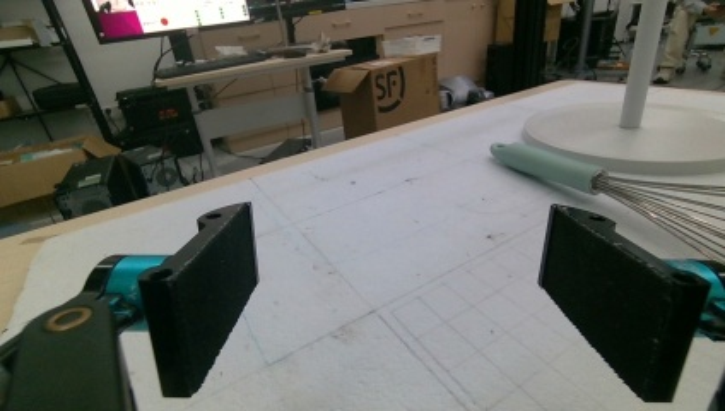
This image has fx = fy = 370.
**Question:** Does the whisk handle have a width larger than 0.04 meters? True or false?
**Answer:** False.

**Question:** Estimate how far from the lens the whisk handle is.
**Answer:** Approximately 0.314 meters.

